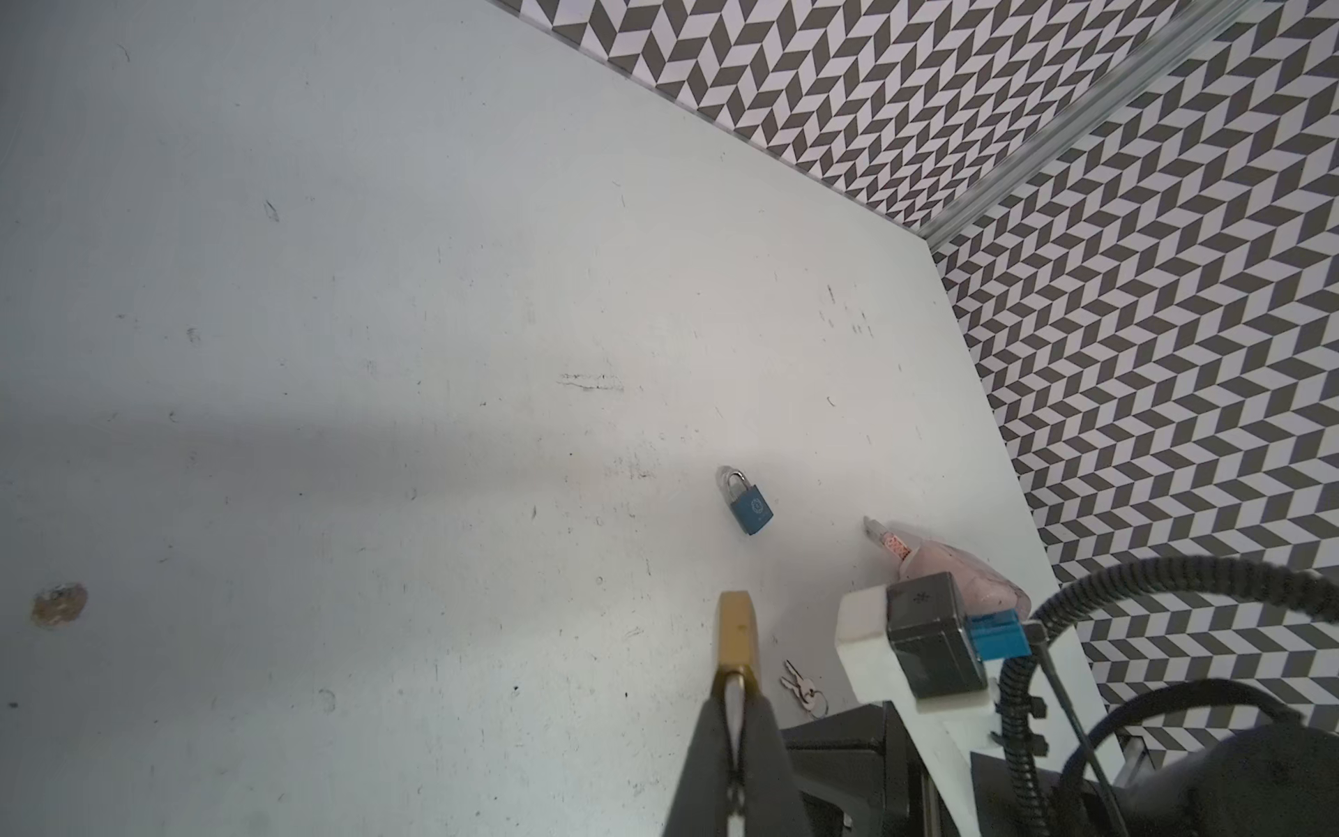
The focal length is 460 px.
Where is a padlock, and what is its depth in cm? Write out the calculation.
Pixel: (750, 510)
Edges: (729, 472), (761, 527)
Apparent size = sqrt((761 - 729)^2 + (527 - 472)^2) = 64 px
Real size ≈ 4.3 cm
Depth = focal length * real size / apparent size = 460 * 4.3 / 64 = 30.9 cm
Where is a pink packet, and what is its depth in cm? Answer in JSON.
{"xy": [992, 594], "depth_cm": 33.8}
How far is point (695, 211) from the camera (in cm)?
40.4
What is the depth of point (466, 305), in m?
0.25
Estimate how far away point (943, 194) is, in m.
0.70
